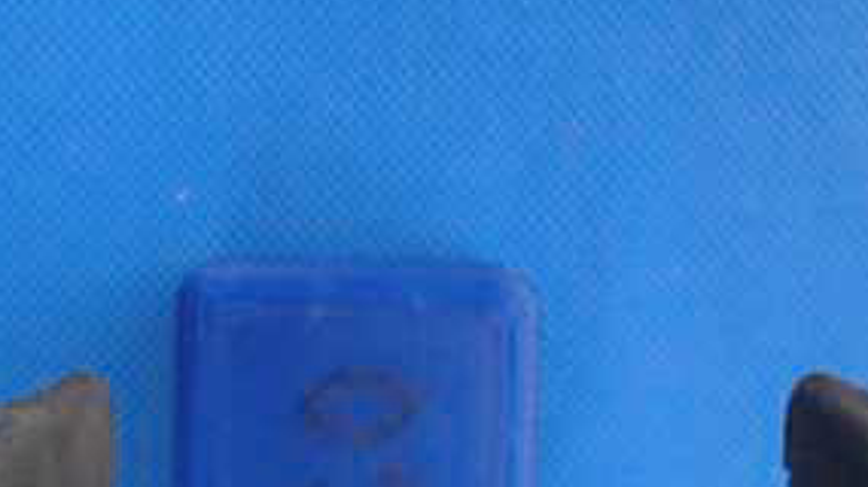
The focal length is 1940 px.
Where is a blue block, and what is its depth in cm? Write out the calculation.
Position in the image: (354, 451)
Edges: (172, 450), (534, 450)
Size in pixels = 534 − 172 = 362 px
True size ≈ 3.8 cm
Distance from the camera = focal length × true size ÷ size in pixels = 1940 × 3.8 ÷ 362 = 20.4 cm
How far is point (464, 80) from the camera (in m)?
0.239
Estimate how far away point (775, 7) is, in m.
0.240
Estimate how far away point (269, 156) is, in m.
0.238
